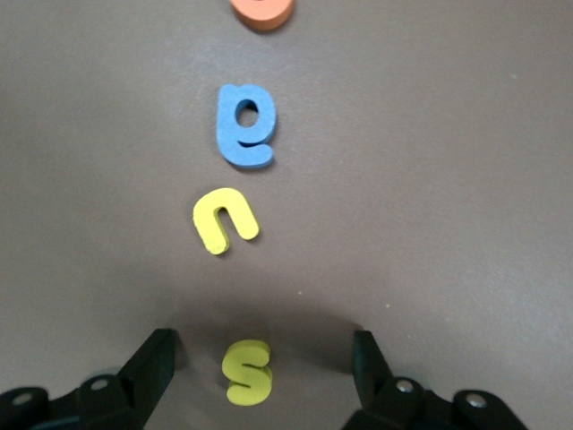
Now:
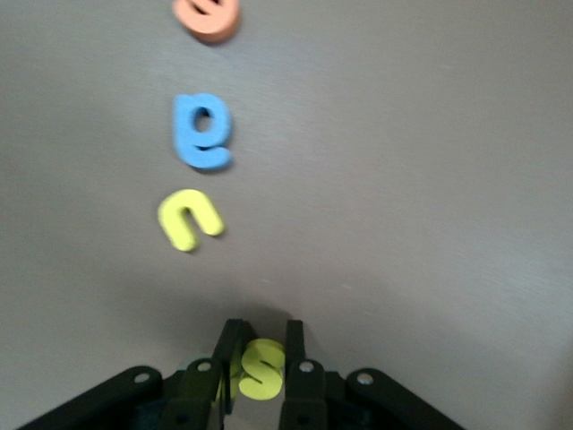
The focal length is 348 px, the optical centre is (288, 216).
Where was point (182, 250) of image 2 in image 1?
[213, 253]
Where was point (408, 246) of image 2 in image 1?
[457, 267]
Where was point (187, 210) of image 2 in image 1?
[223, 210]
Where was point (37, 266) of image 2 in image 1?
[56, 258]
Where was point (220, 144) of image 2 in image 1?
[265, 142]
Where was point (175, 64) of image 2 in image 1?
[220, 51]
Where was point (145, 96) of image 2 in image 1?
[185, 83]
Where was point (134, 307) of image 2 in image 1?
[157, 310]
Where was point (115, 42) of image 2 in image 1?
[158, 23]
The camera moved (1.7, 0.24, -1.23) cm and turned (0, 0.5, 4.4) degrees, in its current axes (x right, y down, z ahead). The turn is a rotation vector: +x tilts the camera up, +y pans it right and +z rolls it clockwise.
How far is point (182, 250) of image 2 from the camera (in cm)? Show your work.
In image 1: (213, 253)
Lens distortion: small
Without the rotation = (213, 253) rotated by (0, -0.5, -4.4) degrees = (213, 259)
Disparity in x = 213 - 182 = 31 px
Pixels from centre = 213 - 288 = -75 px
Depth = (focal length · move right - pixels from centre · move ahead) / disparity = (348 · 1.7 - (-75) · (-1.23)) / 31 = (591.6 - 92.25) / 31 = 499.35 / 31 = 16.1 cm
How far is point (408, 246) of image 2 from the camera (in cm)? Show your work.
In image 1: (457, 267)
Lens distortion: small
Without the rotation = (457, 267) rotated by (0, -0.5, -4.4) degrees = (457, 254)
Disparity in x = 457 - 408 = 49 px
Pixels from centre = 457 - 288 = 169 px
Depth = (focal length · move right - pixels from centre · move ahead) / disparity = (348 · 1.7 - 169 · (-1.23)) / 49 = (591.6 - (-207.87)) / 49 = 799.47 / 49 = 16.3 cm
